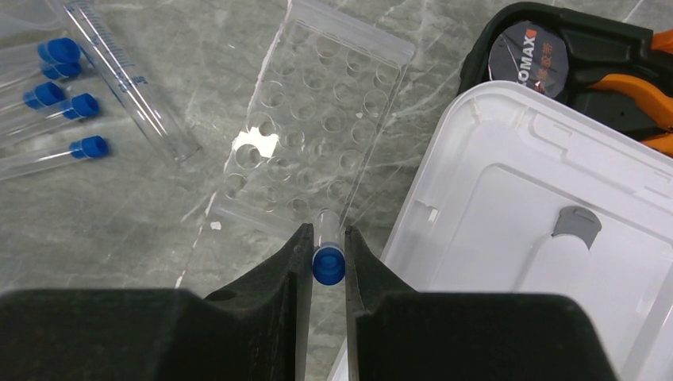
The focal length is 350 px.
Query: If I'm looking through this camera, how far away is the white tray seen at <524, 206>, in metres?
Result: About 0.207 metres.
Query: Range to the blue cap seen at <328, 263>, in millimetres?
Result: Maybe 121 millimetres.
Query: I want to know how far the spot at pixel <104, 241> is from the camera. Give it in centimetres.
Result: The camera is 22.6 centimetres from the spot at pixel <104, 241>.
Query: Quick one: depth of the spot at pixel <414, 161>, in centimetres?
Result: Maybe 24.0 centimetres.
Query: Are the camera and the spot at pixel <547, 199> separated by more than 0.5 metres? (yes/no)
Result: No
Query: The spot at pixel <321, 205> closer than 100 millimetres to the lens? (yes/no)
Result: No
